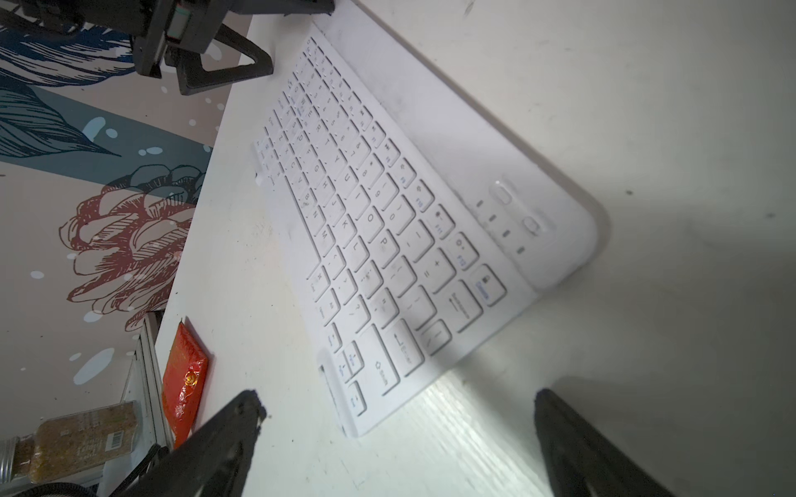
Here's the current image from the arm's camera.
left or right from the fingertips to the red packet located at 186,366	Left
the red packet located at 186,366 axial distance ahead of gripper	5.3 inches
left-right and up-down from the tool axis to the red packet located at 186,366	Left: 8.3 inches and down: 5.4 inches
